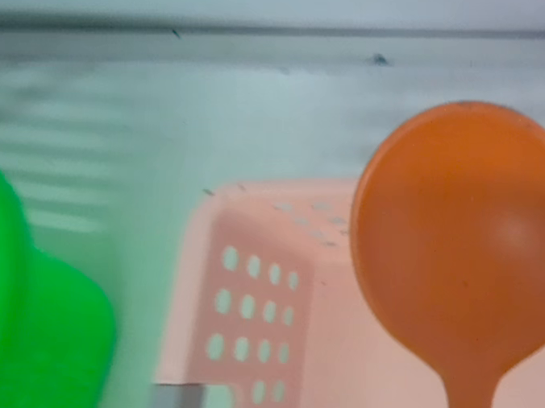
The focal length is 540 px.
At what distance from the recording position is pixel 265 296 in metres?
0.228

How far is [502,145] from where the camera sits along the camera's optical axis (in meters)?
0.078

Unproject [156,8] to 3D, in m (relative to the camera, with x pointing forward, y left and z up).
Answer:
(0.361, 0.062, 0.110)

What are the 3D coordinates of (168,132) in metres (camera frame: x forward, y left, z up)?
(0.329, 0.051, 0.037)

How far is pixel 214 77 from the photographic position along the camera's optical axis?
0.328 metres

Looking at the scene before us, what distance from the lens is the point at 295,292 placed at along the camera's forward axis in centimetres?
24.8

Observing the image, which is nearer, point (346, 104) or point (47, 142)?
point (346, 104)

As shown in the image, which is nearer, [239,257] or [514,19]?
[239,257]

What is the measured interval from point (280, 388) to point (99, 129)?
181 mm

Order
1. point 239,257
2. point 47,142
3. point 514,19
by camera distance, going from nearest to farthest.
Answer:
point 239,257
point 514,19
point 47,142

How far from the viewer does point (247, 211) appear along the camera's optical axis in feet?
0.685

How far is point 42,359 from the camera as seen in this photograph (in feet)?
0.848

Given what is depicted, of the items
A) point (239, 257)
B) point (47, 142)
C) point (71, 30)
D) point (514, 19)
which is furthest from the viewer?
point (71, 30)

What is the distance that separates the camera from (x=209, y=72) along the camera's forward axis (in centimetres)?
33.0

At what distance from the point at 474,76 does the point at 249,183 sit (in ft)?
0.436

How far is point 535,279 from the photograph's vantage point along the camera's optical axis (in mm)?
79

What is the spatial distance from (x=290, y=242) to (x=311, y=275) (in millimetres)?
27

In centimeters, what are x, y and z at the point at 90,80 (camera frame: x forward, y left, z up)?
(36.3, 9.6, 6.8)

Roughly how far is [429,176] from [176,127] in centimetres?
25.7

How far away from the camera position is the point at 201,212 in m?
0.204

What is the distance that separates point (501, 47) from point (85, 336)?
0.237 m

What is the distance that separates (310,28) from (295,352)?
0.591ft

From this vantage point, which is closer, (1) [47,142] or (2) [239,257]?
(2) [239,257]
